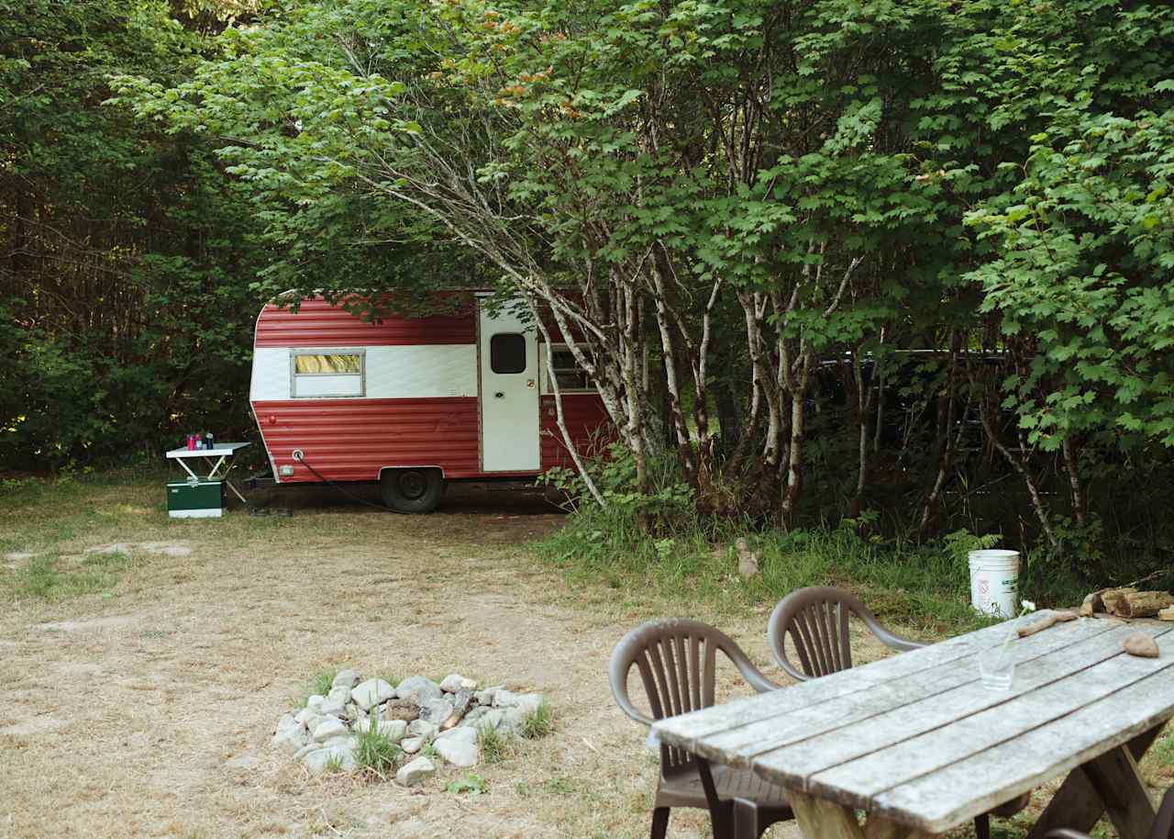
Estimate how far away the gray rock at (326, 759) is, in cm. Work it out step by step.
Edges: (302, 761), (354, 757)
Physical span ~ 19.5 cm
Span in the image = sqrt((354 - 302)**2 + (761 - 757)**2) = 52 px
Focal length ~ 1030 px
Distance from the camera = focal length * physical span / span in the image = 1030 * 19.5 / 52 = 386.2 cm
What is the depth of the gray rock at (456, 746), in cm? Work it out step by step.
Edges: (432, 746), (479, 746)
Physical span ~ 18.2 cm
Span in the image = 479 - 432 = 47 px
Distance from the camera = focal length * physical span / span in the image = 1030 * 18.2 / 47 = 398.9 cm
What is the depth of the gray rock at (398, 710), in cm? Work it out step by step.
Edges: (383, 708), (419, 711)
Physical span ~ 14.6 cm
Span in the image = sqrt((419 - 383)**2 + (711 - 708)**2) = 36 px
Distance from the camera = focal length * physical span / span in the image = 1030 * 14.6 / 36 = 417.7 cm
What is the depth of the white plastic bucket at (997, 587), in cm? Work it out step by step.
Edges: (997, 548), (997, 618)
Physical span ~ 40.7 cm
Span in the image = 618 - 548 = 70 px
Distance from the camera = focal length * physical span / span in the image = 1030 * 40.7 / 70 = 598.9 cm
